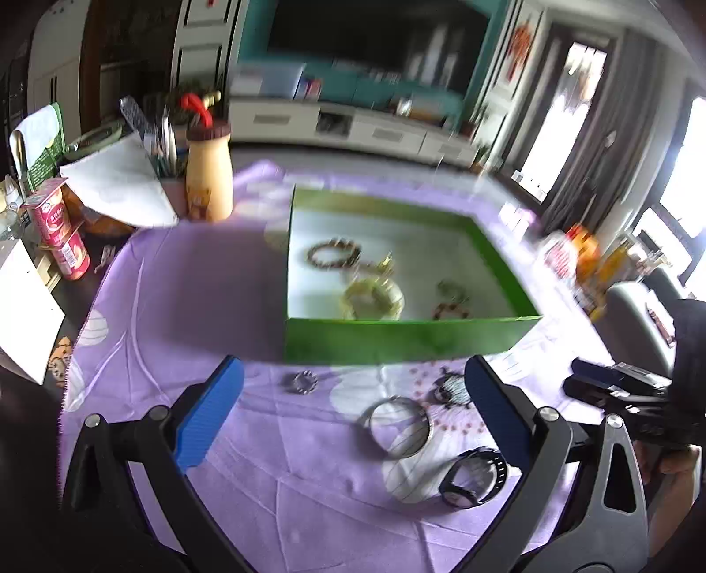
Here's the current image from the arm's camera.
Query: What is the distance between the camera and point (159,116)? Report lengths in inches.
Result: around 10.9 in
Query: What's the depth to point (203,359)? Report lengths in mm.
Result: around 212 mm
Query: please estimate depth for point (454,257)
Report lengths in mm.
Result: around 419 mm
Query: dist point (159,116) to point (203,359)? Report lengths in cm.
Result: around 36.7 cm
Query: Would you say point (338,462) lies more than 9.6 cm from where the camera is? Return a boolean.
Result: true
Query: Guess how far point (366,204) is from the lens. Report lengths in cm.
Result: around 35.3 cm
